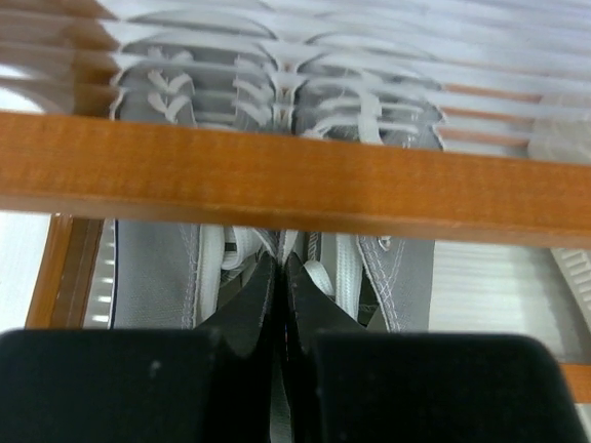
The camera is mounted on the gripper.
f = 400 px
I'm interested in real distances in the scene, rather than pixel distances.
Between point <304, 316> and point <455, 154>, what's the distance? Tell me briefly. Roughly 2.0 inches.
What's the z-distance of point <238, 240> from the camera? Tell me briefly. It's about 5.4 inches away.
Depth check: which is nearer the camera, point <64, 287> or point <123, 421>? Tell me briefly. That's point <123, 421>.
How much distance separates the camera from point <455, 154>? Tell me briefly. Depth: 3.7 inches.
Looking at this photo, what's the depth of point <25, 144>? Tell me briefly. 3.1 inches or so.
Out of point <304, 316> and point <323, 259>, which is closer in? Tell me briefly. Point <304, 316>.
